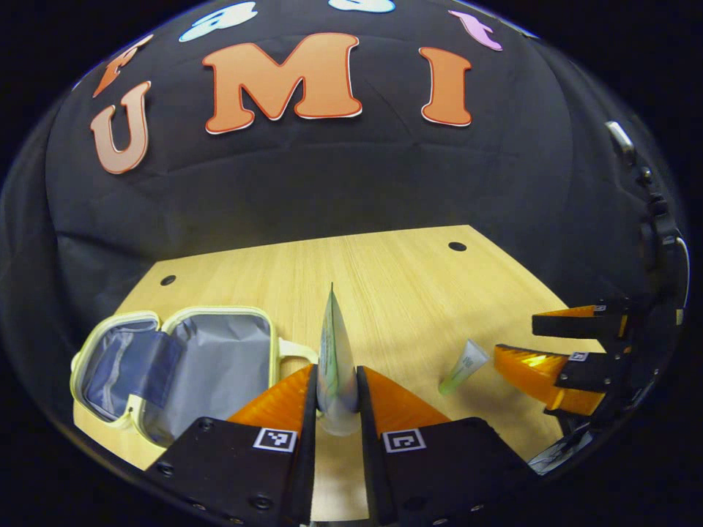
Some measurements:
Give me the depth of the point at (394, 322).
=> Approximately 421 mm.
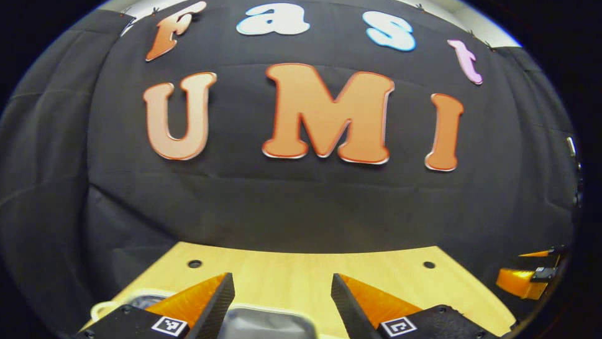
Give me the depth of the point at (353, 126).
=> Approximately 552 mm.
